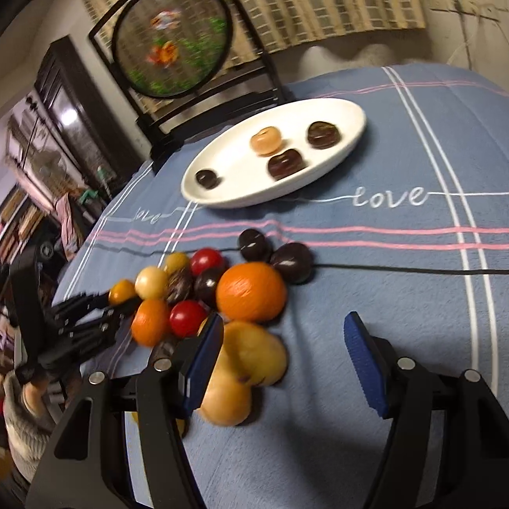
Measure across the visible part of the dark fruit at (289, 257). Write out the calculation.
Real size ~ 3.1 cm
Edges: (280, 246), (308, 277)
Apparent size = sqrt((308 - 280)**2 + (277 - 246)**2) = 42 px
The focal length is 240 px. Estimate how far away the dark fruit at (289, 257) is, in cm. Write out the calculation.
Depth = focal length * real size / apparent size = 240 * 3.1 / 42 = 17.7 cm
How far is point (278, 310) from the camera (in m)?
0.155
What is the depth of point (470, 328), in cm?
10.5
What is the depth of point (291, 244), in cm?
17.7
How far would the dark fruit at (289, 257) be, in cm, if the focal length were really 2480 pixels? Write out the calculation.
Depth = focal length * real size / apparent size = 2480 * 3.1 / 42 = 183.0 cm
